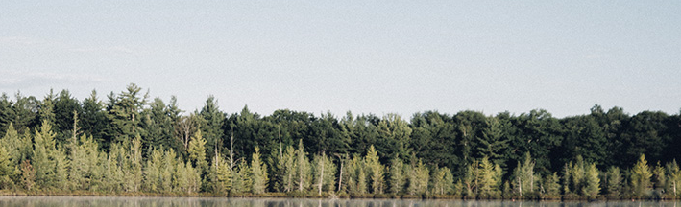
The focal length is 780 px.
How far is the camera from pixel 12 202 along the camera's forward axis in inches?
2385

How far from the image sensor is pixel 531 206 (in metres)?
74.4

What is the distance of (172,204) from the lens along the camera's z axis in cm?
6543

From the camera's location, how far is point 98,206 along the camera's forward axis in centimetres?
5823

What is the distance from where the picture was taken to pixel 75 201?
6661cm

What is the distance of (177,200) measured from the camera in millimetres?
75794

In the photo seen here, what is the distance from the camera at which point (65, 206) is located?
185ft

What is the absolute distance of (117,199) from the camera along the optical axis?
74.6 metres

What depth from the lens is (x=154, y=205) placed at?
62.4m
